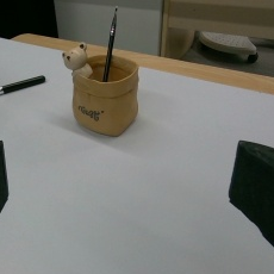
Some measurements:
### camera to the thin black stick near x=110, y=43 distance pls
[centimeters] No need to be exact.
about 32 centimeters

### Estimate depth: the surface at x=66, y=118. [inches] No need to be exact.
about 14 inches

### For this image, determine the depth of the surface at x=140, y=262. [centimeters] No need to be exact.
about 21 centimeters

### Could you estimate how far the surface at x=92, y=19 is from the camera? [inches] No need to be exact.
about 62 inches

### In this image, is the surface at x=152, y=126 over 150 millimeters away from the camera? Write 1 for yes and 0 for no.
1

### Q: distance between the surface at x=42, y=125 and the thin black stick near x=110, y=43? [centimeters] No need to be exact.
about 14 centimeters

